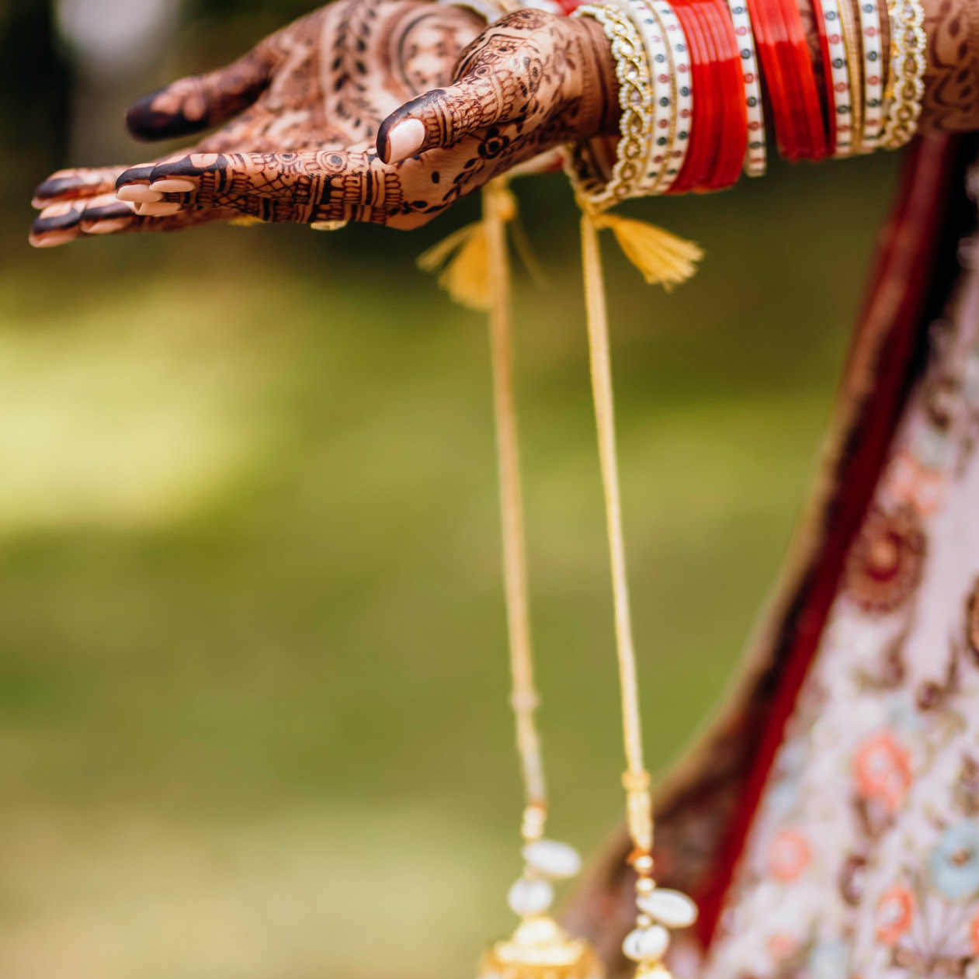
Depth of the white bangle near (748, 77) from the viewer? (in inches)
Around 32.8in.
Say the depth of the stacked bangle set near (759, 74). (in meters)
Roughly 0.837m from the viewpoint.
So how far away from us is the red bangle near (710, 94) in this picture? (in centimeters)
The red bangle near (710, 94) sits about 83.2cm away.
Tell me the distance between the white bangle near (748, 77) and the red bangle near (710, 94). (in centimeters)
About 1.2cm apart.
